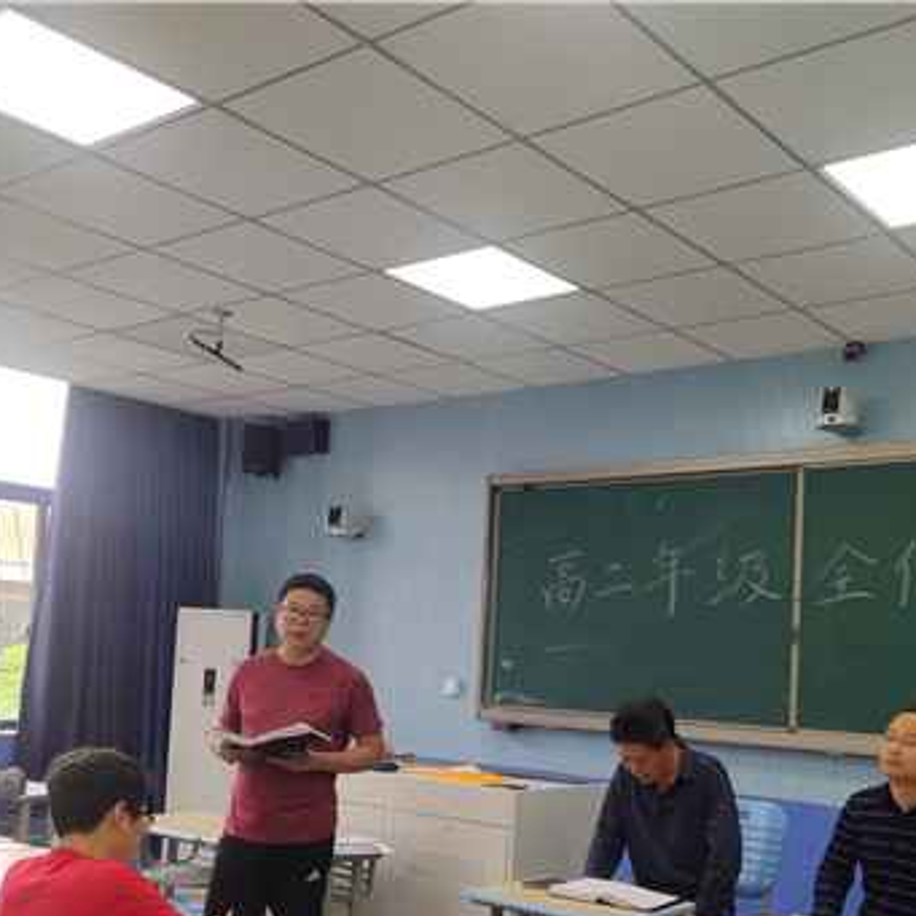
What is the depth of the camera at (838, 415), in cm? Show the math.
Edge pixels: (839, 385), (839, 437)
Real span ≈ 22.5 cm
Span in pixels = 437 - 385 = 52 px
Focal length ≈ 1160 px
Depth = focal length · real span / span in pixels = 1160 · 22.5 / 52 = 501.9 cm
